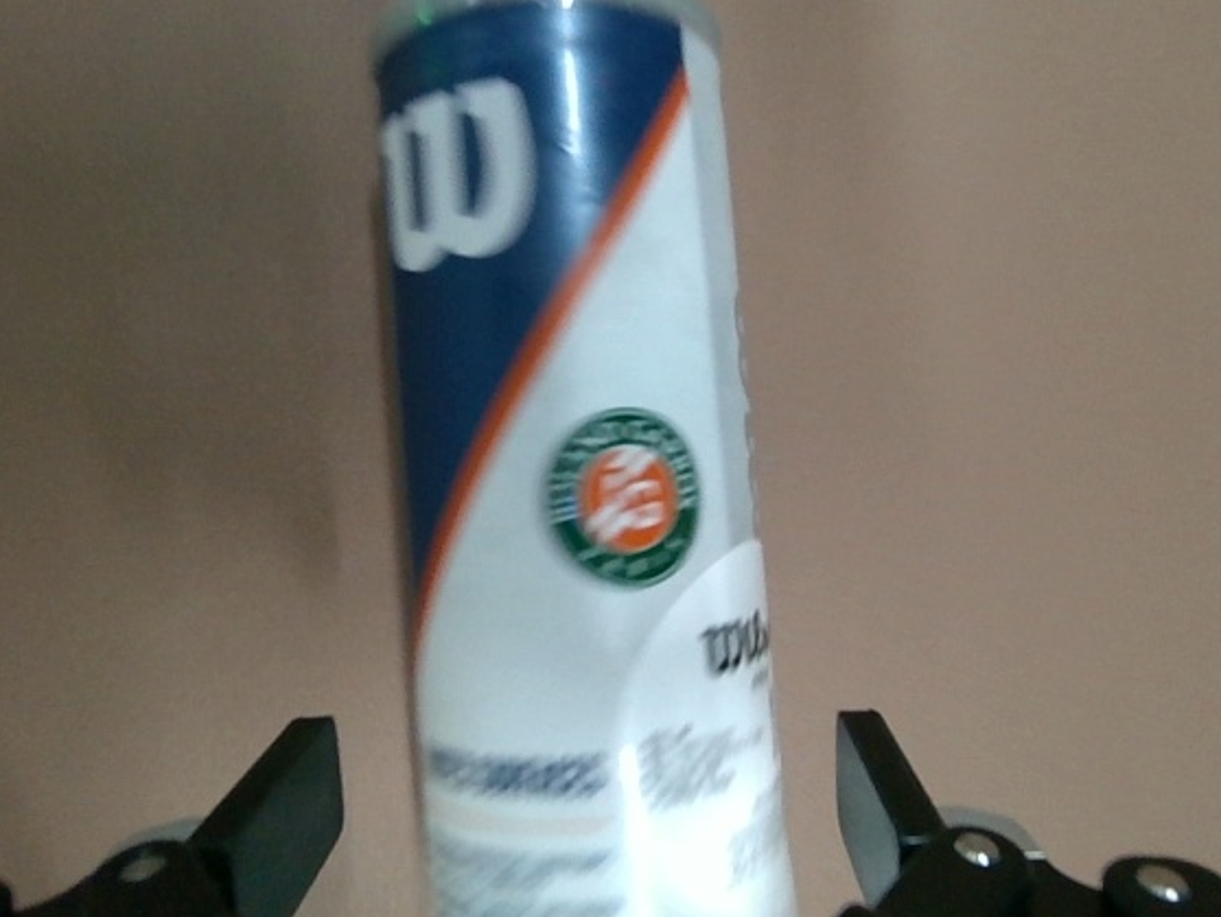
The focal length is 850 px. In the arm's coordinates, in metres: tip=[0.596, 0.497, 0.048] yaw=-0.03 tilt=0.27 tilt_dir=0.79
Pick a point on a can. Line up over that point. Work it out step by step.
Can: pixel (600, 780)
Where the gripper would land: (590, 731)
Offset right in the picture ≈ -0.001 m
Offset up in the picture ≈ -0.002 m
Picture right, in the arm's axes = (cos(yaw), sin(yaw)) = (cos(-0.03), sin(-0.03)) = (1.000, -0.030)
Picture up, in the arm's axes = (-sin(yaw), cos(yaw)) = (0.030, 1.000)
Move = offset right * picture right + offset up * picture up = -0.001 * (1.000, -0.030) + (-0.002) * (0.030, 1.000) = (-0.001, -0.002) m
New position = tip + move = (0.596, 0.497) + (-0.001, -0.002) = (0.595, 0.495) m
Length of the move = sqrt((-0.001)^2 + (-0.002)^2) = 0.002 m
Lined up before moving (within 0.02 m)? 0.002 < 0.02, so yes
